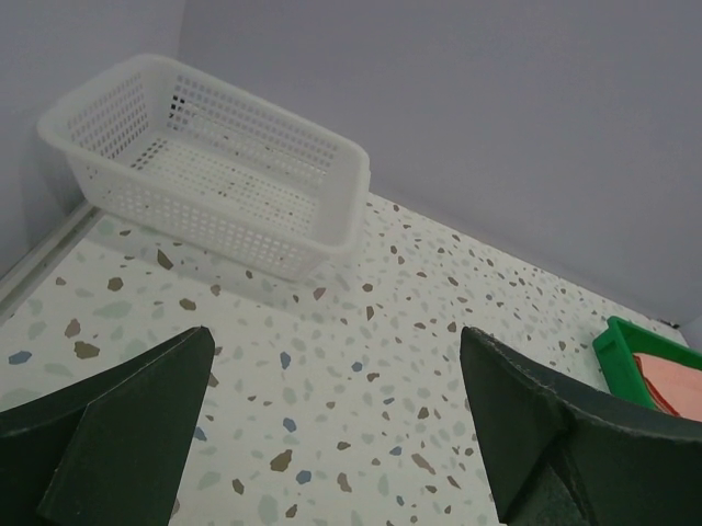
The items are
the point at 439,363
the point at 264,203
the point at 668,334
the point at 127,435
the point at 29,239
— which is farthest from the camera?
the point at 668,334

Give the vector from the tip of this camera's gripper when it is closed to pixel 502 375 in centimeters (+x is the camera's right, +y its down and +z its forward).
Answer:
(4.5, 0.3, -4.1)

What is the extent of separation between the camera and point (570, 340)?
742 millimetres

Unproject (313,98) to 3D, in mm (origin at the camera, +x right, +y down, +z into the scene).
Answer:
(-76, -285, 720)

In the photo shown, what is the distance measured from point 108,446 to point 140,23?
621mm

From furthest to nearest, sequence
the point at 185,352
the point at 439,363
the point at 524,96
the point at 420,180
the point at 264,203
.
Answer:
the point at 420,180 → the point at 524,96 → the point at 264,203 → the point at 439,363 → the point at 185,352

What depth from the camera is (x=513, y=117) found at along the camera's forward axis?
0.708 metres

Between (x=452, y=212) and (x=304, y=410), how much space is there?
1.740 ft

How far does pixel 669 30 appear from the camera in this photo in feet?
1.984

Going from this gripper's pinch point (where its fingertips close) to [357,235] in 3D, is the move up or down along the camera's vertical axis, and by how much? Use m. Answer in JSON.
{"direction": "up", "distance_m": 0.062}

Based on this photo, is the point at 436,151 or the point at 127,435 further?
the point at 436,151

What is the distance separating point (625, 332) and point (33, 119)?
0.892m

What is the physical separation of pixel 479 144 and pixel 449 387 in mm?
428

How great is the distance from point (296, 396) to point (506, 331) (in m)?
0.379

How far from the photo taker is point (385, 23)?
0.633m

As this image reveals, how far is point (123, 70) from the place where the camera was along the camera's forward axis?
20.88 inches

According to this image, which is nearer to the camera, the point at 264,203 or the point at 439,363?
the point at 439,363

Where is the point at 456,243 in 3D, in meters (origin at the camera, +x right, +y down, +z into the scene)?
(0.183, -0.042, 0.794)

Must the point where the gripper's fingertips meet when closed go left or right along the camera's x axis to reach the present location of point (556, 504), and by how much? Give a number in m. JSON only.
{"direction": "right", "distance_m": 0.046}

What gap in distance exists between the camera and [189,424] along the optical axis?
4.99 inches

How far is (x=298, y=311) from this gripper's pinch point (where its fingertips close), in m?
0.389

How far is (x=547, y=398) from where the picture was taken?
0.279 feet

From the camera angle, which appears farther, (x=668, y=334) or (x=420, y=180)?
(x=668, y=334)

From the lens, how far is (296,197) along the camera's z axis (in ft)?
2.222

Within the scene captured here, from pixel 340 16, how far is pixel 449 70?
18.5 cm

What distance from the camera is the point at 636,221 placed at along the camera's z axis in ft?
2.692

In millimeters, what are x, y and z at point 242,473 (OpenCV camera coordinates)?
(-103, 186, 380)
